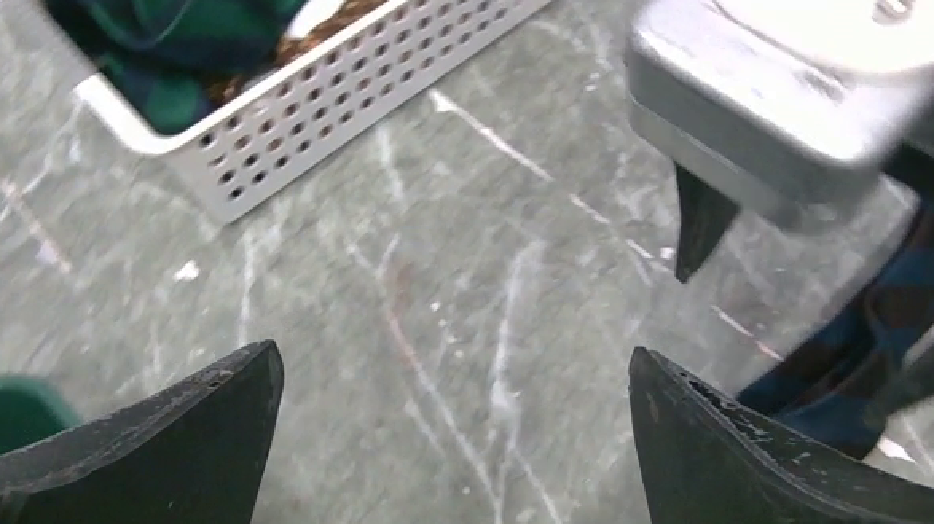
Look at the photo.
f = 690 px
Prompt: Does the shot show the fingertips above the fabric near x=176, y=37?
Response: No

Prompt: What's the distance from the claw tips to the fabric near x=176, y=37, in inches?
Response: 12.2 inches

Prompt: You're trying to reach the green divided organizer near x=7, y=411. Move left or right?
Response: Left

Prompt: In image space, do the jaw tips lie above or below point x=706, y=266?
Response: Below

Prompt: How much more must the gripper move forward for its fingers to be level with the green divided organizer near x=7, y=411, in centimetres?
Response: 4.3 centimetres

